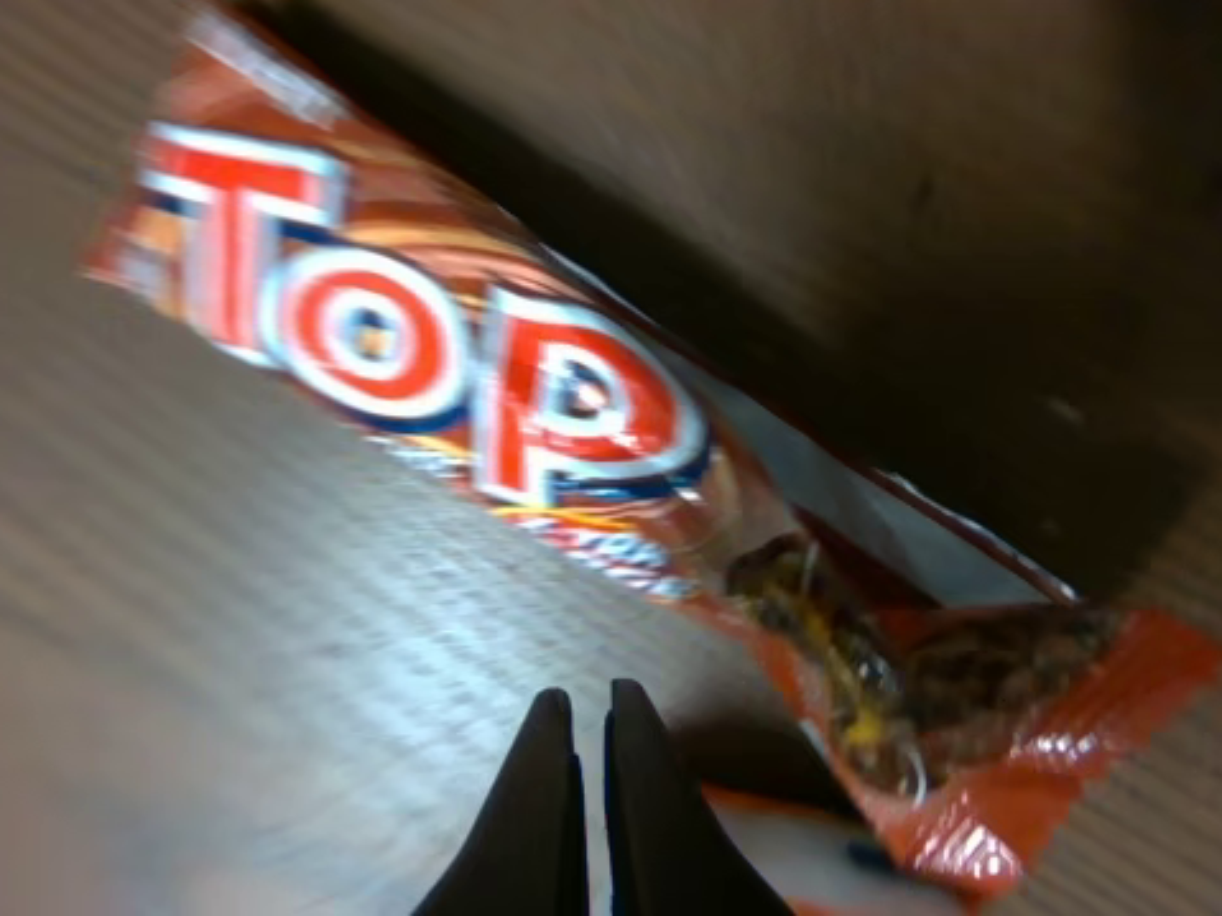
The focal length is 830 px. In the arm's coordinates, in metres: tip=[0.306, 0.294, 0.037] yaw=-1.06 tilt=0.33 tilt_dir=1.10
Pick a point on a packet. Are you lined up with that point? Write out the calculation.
Packet: at (299, 238)
Where the gripper would land: (624, 614)
Offset right in the picture ≈ -0.043 m
Offset up in the picture ≈ 0.061 m
Picture right, in the arm's axes = (cos(yaw), sin(yaw)) = (cos(-1.06), sin(-1.06)) = (0.489, -0.872)
Picture up, in the arm's axes = (-sin(yaw), cos(yaw)) = (0.872, 0.489)
Move = offset right · picture right + offset up · picture up = -0.043 · (0.489, -0.872) + 0.061 · (0.872, 0.489) = (0.032, 0.067) m
Goal = tip + move = (0.306, 0.294) + (0.032, 0.067) = (0.338, 0.361) m
Distance to move = √(0.032² + 0.067²) = 0.074 m
Lined up (within 0.02 m)? 0.074 ≥ 0.02, so no
